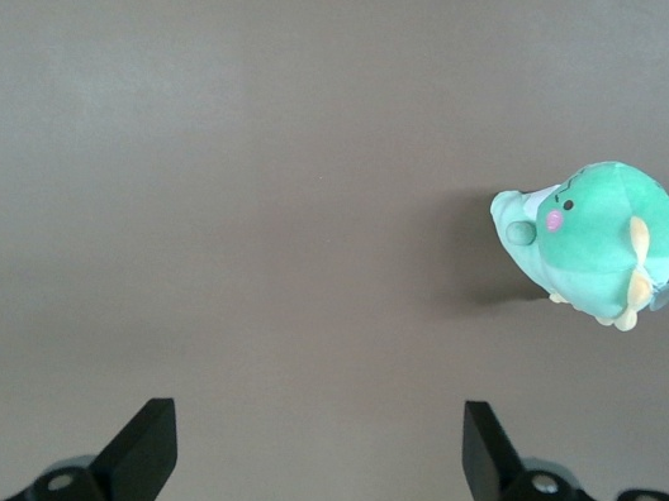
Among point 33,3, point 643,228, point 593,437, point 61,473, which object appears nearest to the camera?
point 61,473

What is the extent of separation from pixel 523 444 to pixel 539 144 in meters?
0.36

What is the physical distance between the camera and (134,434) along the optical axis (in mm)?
131

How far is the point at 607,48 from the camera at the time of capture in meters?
0.48

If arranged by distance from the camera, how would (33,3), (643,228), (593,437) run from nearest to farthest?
(643,228)
(33,3)
(593,437)

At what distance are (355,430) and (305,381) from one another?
0.09 metres

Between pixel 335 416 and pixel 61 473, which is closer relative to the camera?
pixel 61 473

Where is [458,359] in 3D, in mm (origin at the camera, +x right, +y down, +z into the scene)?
(143, 127, 566)

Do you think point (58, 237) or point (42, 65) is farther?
point (58, 237)

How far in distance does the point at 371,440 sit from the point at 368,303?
0.576ft

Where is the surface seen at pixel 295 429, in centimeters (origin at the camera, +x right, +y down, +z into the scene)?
(-4.6, 21.5, 59.7)

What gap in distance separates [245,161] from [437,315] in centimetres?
27.3

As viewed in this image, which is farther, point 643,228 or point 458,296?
point 458,296

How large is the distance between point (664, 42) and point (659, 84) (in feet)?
0.13

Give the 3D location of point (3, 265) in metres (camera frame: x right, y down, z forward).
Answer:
(-0.373, 0.016, 0.567)

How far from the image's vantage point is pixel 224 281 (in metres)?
0.56

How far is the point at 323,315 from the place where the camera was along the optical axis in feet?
1.84

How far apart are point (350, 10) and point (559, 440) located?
0.55 metres

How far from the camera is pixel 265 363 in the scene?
579mm

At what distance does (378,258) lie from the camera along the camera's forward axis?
21.36 inches

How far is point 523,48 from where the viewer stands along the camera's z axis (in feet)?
1.58

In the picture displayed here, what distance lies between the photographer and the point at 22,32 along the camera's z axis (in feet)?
1.66

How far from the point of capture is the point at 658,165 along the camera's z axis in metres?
0.50
